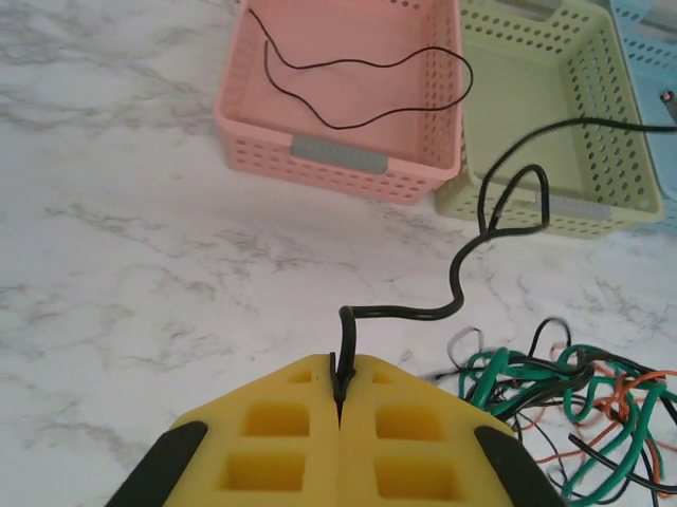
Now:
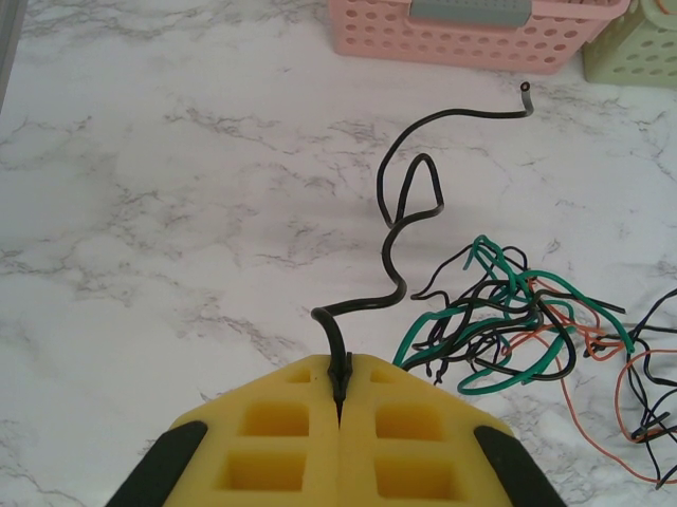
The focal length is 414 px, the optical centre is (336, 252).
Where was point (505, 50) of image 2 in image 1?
[371, 185]
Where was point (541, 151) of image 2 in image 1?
[400, 270]
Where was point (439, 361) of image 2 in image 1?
hidden
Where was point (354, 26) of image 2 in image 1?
[244, 152]
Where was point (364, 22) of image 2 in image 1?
[253, 150]
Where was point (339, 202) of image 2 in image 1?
[217, 307]
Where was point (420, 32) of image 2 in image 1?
[301, 164]
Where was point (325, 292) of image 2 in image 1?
[194, 396]
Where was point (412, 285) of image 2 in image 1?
hidden
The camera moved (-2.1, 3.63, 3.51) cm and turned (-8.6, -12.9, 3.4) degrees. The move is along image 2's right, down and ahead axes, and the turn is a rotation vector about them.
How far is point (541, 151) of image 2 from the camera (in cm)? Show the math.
In image 1: (400, 270)
Lens distortion: small
Without the rotation = (400, 270) rotated by (8.6, 12.9, -3.4) degrees = (501, 200)
Parallax in y = 200 - 151 = 49 px
Pixels from centre = 200 - 252 = -52 px
Depth = (focal length * move down - pixels from centre * move ahead) / parallax = (414 * 3.63 - (-52) * 3.51) / 49 = (1502.82 - (-182.52)) / 49 = 1685.34 / 49 = 34.4 cm
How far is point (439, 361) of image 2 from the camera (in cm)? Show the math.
In image 1: hidden, so can't triangulate
Depth ≈ 30.2 cm
